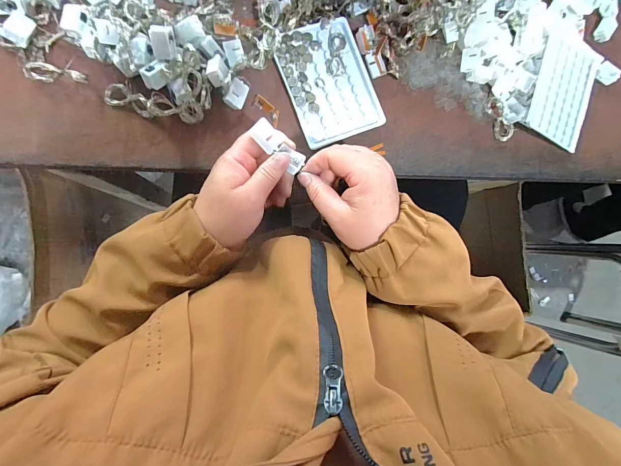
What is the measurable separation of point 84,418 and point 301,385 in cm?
11.1

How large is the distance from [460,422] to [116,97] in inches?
16.10

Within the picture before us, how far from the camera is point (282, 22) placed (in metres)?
0.335

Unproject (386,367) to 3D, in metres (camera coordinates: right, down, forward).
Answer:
(0.055, 0.098, 0.228)

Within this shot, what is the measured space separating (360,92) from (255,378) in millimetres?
313

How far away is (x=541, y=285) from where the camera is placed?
124.8cm

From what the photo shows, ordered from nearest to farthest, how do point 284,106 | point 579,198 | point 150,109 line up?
point 150,109
point 284,106
point 579,198

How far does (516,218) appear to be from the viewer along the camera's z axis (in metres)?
0.905

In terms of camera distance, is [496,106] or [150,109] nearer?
[150,109]

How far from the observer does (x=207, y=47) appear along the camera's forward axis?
319 mm

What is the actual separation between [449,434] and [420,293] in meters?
0.107

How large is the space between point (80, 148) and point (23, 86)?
0.080 m

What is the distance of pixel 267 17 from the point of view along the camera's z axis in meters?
0.333

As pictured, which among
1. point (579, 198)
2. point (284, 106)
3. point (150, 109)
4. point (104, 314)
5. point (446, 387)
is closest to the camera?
point (446, 387)

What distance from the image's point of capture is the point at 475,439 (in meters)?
0.185

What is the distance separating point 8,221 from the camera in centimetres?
74.5

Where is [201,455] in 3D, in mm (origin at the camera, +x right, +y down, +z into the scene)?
(-57, 116, 163)

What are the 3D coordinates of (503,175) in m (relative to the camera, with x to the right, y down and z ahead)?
(0.243, -0.073, 0.393)

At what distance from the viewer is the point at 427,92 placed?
38.0 cm

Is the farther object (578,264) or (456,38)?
(578,264)

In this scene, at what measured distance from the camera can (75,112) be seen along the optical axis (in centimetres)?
31.6

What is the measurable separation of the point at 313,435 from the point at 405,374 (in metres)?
0.101

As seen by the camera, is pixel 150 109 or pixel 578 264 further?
pixel 578 264
